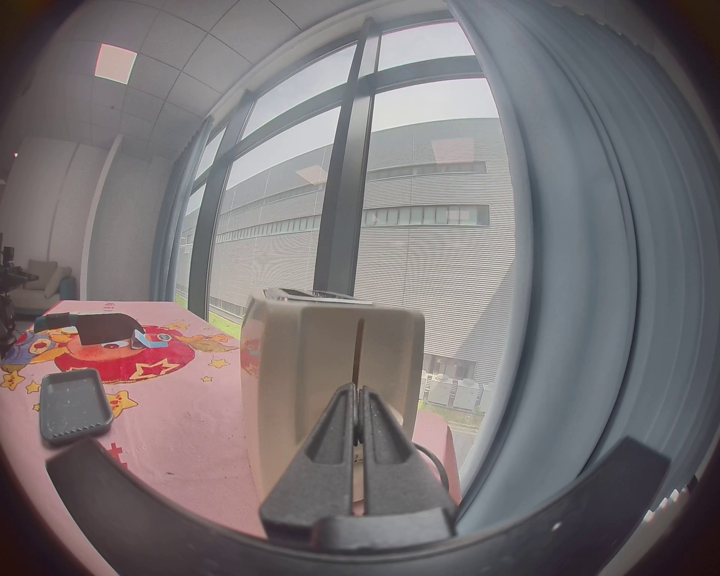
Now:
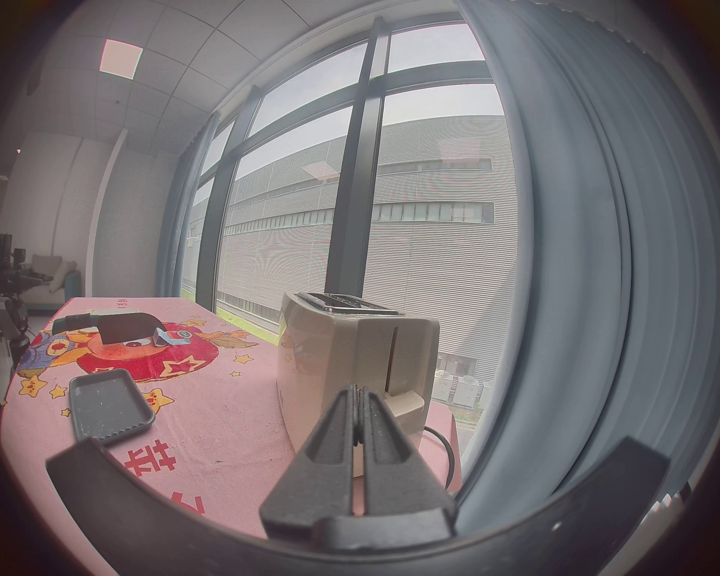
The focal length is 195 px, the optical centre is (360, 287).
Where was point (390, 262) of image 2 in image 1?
[385, 266]
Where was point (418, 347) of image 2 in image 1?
[400, 348]
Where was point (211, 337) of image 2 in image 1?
[191, 341]
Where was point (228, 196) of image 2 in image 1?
[221, 201]
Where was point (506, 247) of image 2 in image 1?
[503, 249]
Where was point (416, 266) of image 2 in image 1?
[409, 269]
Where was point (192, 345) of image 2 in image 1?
[169, 348]
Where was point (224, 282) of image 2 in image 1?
[221, 289]
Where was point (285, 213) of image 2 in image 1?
[278, 218]
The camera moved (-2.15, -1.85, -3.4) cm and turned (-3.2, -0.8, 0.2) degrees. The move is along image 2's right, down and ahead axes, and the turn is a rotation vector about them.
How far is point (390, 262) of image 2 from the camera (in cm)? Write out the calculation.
Match in image 1: (385, 266)
Lens distortion: small
With the camera's turn undone = (385, 266) rotated by (3.2, 0.8, -0.2) degrees = (388, 255)
Parallax in y = 255 − 262 = -7 px, too small to triangulate
Depth by eye ≈ 67.1 cm
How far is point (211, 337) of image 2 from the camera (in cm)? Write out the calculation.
Match in image 1: (191, 341)
Lens distortion: too large to triangulate
Depth by eye ≈ 41.3 cm
